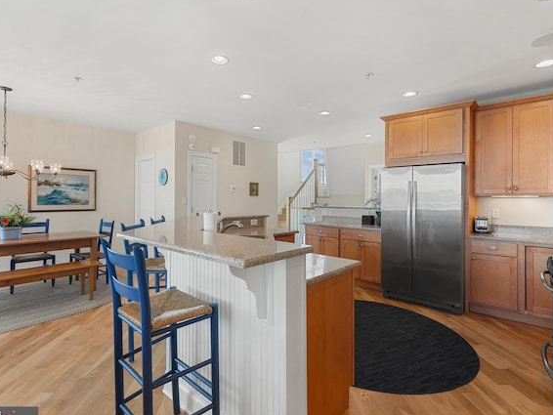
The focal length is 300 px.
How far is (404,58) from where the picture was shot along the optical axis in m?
2.63

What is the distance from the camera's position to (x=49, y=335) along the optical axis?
291 centimetres

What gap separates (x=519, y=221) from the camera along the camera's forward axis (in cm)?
365

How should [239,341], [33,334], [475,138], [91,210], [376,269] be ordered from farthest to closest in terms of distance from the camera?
[91,210] > [376,269] > [475,138] > [33,334] > [239,341]

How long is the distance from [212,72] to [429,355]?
330 cm

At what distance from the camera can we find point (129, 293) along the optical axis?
4.33ft

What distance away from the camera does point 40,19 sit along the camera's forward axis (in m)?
2.08

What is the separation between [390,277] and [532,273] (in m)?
1.46

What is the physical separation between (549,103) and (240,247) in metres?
3.76

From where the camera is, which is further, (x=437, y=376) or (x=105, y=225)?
(x=105, y=225)

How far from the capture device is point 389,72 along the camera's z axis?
9.66ft

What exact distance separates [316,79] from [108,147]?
434cm

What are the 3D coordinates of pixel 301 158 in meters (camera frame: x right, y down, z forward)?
(0.81, -1.61, 9.70)

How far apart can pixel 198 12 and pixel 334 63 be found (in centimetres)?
133

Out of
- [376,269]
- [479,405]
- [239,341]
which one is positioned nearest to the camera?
[239,341]

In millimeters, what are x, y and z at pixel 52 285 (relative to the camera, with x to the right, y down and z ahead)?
(-3307, 1145, 4419)

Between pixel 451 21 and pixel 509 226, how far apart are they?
274 cm

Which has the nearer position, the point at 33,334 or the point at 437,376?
the point at 437,376

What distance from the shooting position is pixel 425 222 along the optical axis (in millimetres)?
3684

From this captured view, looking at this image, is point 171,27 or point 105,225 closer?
point 171,27

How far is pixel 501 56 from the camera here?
2579 millimetres

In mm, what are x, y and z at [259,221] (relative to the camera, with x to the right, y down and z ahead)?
(-215, 165, 3724)

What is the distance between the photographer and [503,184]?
344 centimetres
